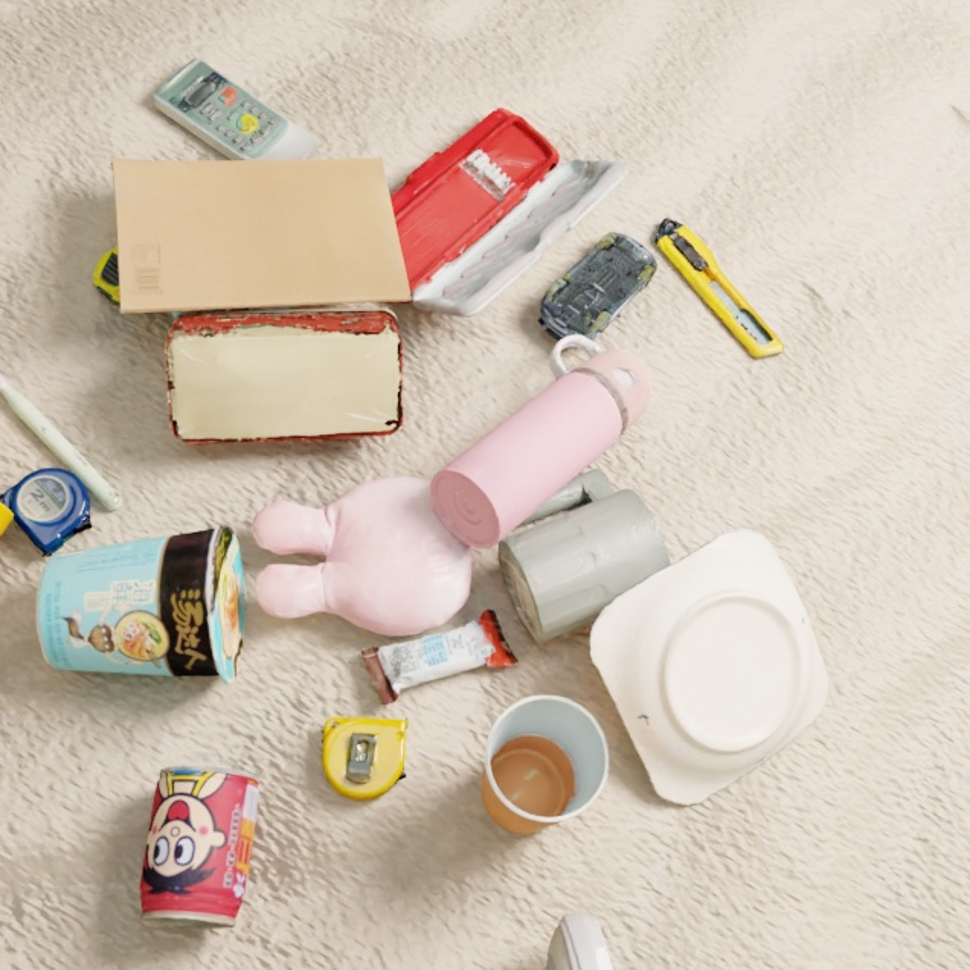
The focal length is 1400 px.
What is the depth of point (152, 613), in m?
0.887
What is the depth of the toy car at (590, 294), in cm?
113.1
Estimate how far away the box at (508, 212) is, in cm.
112.8
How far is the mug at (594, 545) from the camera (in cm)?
102.0
